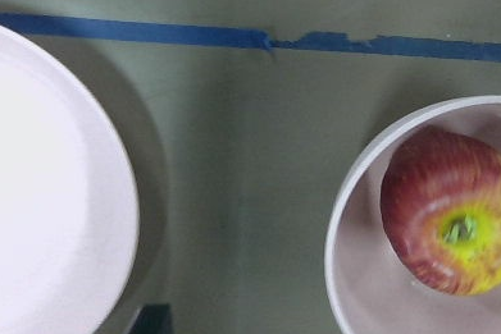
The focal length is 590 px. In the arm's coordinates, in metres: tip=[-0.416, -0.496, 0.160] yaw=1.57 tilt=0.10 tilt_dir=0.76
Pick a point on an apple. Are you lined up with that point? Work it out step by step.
Apple: pixel (456, 230)
Where the gripper would land: (304, 154)
Error right in the image ≈ 0.066 m
Error up in the image ≈ -0.023 m
Image right, in the arm's axes = (cos(yaw), sin(yaw)) = (cos(1.57), sin(1.57)) = (0.001, 1.000)
Image up, in the arm's axes = (-sin(yaw), cos(yaw)) = (-1.000, 0.001)
Move = error right × image right + error up × image up = 0.066 × (0.001, 1.000) + (-0.023) × (-1.000, 0.001) = (0.023, 0.066) m
New position = tip + move = (-0.416, -0.496) + (0.023, 0.066) = (-0.393, -0.430) m
Length of the move = √(0.023² + 0.066²) = 0.070 m
Lined up (within 0.02 m)? 0.070 ≥ 0.02, so no
